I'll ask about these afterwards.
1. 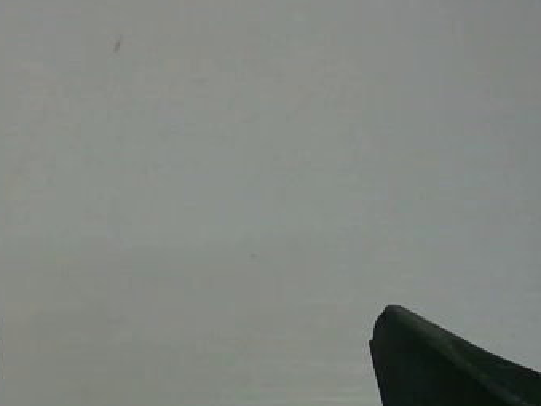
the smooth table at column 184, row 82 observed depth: 12.5 inches
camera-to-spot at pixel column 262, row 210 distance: 10.6 inches
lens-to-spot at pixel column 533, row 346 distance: 9.0 inches
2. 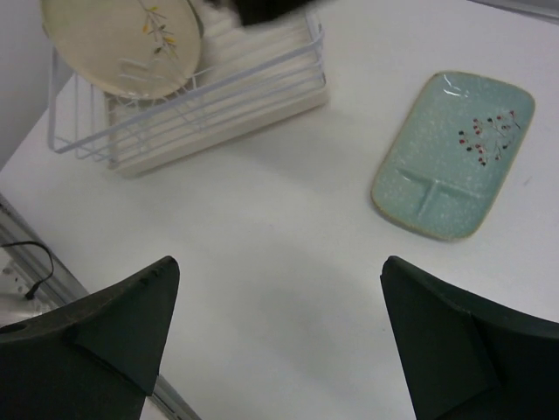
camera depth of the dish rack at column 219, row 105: 21.4 inches
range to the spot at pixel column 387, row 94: 19.1 inches
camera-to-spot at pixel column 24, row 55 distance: 27.5 inches
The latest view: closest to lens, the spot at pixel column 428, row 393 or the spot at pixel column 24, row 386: The spot at pixel column 24, row 386
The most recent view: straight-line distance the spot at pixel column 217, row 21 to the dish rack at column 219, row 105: 6.7 inches
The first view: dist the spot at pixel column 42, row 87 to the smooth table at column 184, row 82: 3.0 inches
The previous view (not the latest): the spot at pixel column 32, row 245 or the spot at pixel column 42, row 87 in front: The spot at pixel column 32, row 245
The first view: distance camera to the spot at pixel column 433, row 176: 10.8 inches
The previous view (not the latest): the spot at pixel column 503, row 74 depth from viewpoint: 12.0 inches
